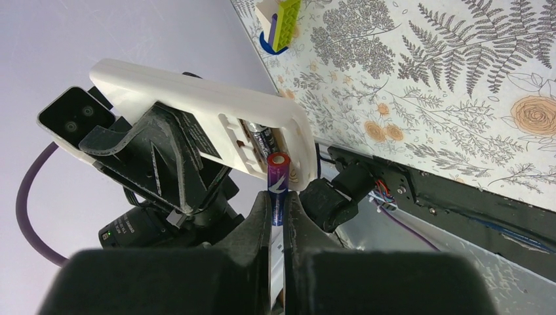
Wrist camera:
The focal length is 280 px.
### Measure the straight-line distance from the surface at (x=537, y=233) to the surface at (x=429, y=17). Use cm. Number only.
27

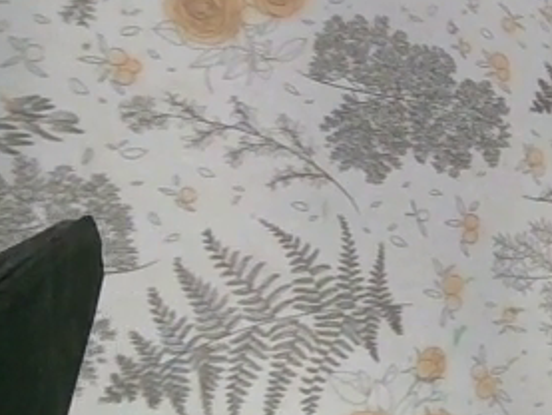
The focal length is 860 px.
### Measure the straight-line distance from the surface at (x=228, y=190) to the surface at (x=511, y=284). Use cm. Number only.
18

